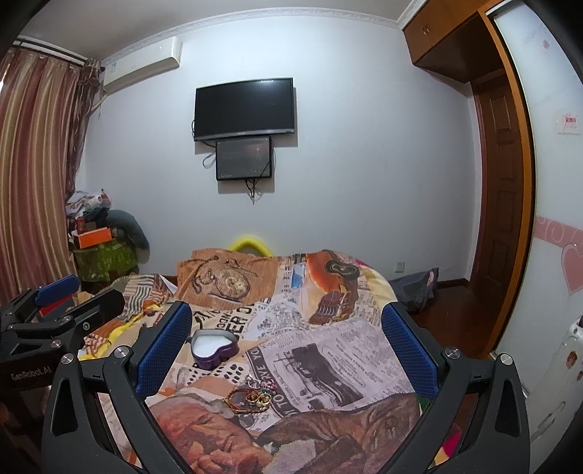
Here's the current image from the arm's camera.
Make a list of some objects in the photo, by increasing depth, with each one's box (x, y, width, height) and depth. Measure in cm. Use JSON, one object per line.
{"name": "beaded bracelet", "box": [224, 388, 47, 27], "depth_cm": 26.3}
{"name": "purple heart-shaped box", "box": [188, 329, 51, 41], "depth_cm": 41.0}
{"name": "black flat-screen television", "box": [194, 78, 101, 63], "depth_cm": 136.7}
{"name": "black plastic bag", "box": [389, 268, 50, 45], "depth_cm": 140.0}
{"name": "black wall-mounted box", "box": [216, 136, 57, 44], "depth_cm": 145.8}
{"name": "yellow curved object", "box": [229, 236, 45, 21], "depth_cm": 165.4}

